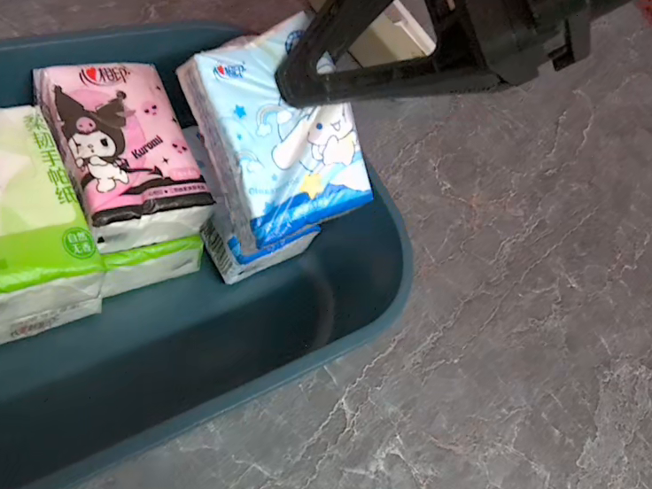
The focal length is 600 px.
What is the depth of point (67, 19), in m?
0.343
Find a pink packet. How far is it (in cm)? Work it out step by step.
Location: (104, 104)
Edges: (89, 65), (164, 240)
Apparent span = sqrt((164 - 89)^2 + (240 - 65)^2) = 190 px
Real span: about 7.7 cm
Depth = focal length * real span / apparent span = 600 * 7.7 / 190 = 24.3 cm
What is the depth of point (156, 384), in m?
0.264
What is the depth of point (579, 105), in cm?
48.5
